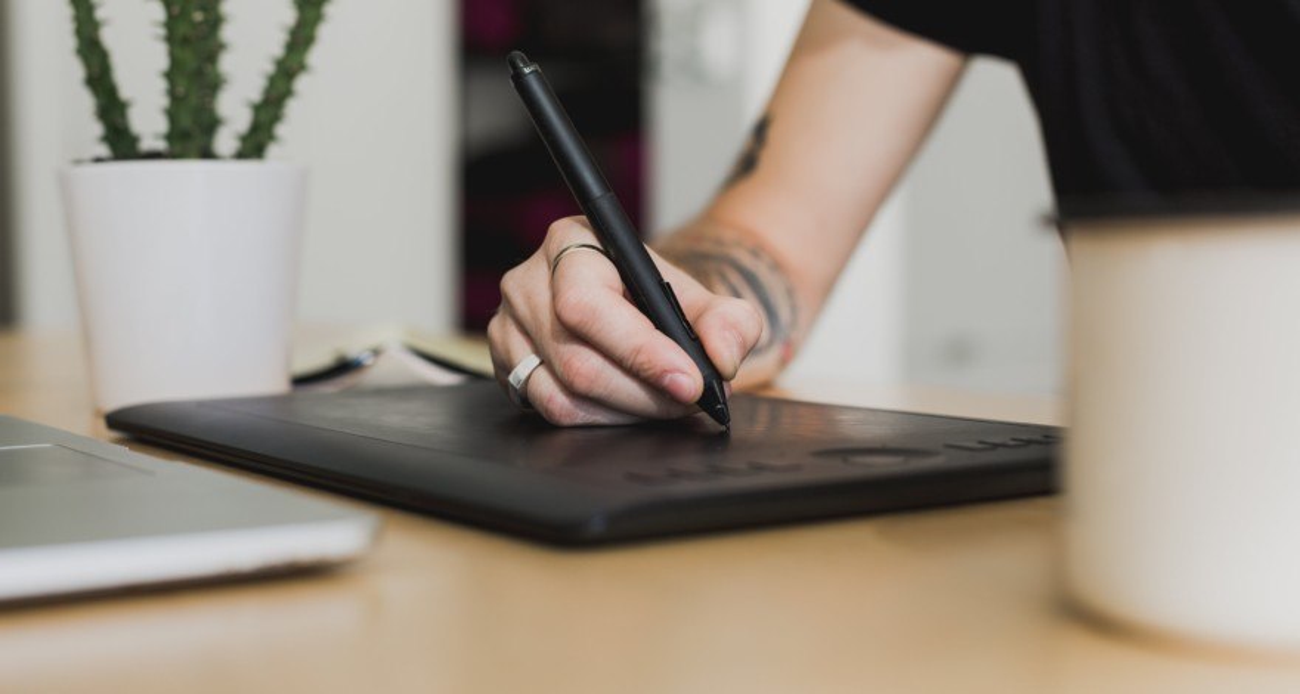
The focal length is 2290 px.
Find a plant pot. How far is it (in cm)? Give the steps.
Pixel: (186, 276)
Edge pixels: (183, 397), (186, 161)
Apparent size = √((186 − 183)² + (397 − 161)²) = 236 px
Physical size ≈ 10.6 cm
Depth = focal length × physical size / apparent size = 2290 × 10.6 / 236 = 102.9 cm
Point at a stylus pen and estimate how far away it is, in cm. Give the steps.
Pixel: (615, 225)
Edge pixels: (511, 53), (730, 423)
Apparent size = √((730 − 511)² + (423 − 53)²) = 430 px
Physical size ≈ 15.8 cm
Depth = focal length × physical size / apparent size = 2290 × 15.8 / 430 = 84.1 cm
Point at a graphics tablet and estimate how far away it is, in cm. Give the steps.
Pixel: (603, 462)
Edge pixels: (108, 418), (1054, 477)
Apparent size = √((1054 − 108)² + (477 − 418)²) = 948 px
Physical size ≈ 30.3 cm
Depth = focal length × physical size / apparent size = 2290 × 30.3 / 948 = 73.2 cm
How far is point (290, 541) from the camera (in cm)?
62.3
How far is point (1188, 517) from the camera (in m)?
0.55
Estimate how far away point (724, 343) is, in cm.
82.4
